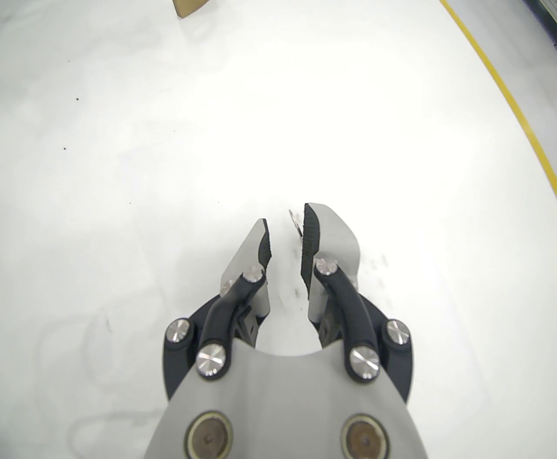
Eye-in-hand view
For the surface at column 80, row 59 versus the surface at column 454, row 409, the deeper object is the surface at column 80, row 59.
The vector from the surface at column 108, row 282 to the surface at column 348, row 9 has a length of 338 mm.
The distance from the camera to the surface at column 108, row 282 comes out to 138 mm.
Seen from the camera, the surface at column 499, row 238 lies at a depth of 176 mm.
The camera sees the surface at column 155, row 415 at a depth of 123 mm.
The distance from the camera to the surface at column 445, row 259 comes out to 166 mm.
